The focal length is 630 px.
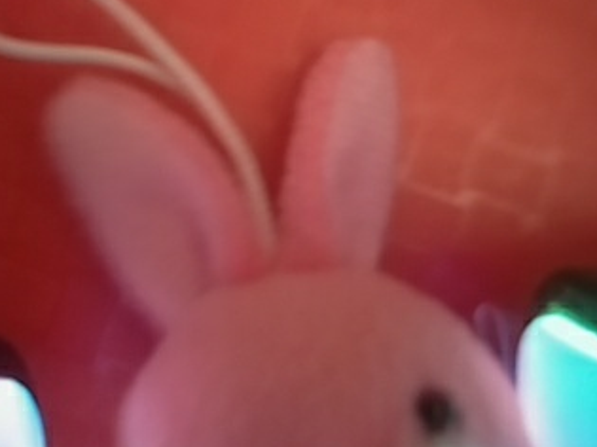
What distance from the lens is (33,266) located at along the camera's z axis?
0.239ft

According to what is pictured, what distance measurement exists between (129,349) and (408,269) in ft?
0.111

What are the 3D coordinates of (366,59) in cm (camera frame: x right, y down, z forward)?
(0.8, -1.8, 6.9)

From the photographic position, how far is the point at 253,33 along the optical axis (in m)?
0.073

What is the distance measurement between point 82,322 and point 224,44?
3.7 centimetres

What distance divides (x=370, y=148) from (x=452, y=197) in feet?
0.047

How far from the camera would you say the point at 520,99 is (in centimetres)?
7.6

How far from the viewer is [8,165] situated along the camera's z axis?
0.072 meters

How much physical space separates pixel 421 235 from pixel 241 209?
2.3 cm

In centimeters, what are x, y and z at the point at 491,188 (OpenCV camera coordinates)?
(2.3, -0.4, 7.6)

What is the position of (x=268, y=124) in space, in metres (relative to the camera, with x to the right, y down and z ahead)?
(-0.004, -0.012, 0.073)

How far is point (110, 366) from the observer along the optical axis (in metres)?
0.074

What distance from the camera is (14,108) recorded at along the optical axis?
0.072 meters

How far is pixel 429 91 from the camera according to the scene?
0.075 metres

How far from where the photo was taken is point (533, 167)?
2.99 inches

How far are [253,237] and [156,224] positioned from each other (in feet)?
0.033

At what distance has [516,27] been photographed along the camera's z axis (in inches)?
2.96
